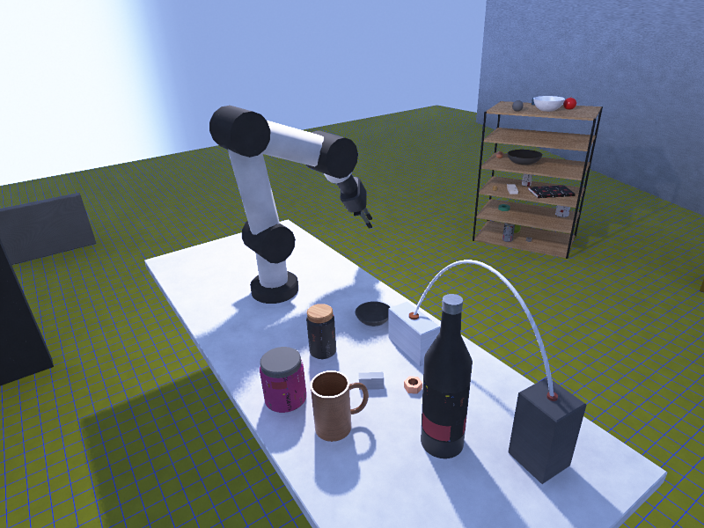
* **the bottle at x=446, y=385 distance from lens:** 74 cm.
* **the block at x=371, y=380-the surface at x=632, y=511 closer to camera:** The surface at x=632, y=511.
* **the mug at x=333, y=407 depth from viewpoint:** 82 cm.
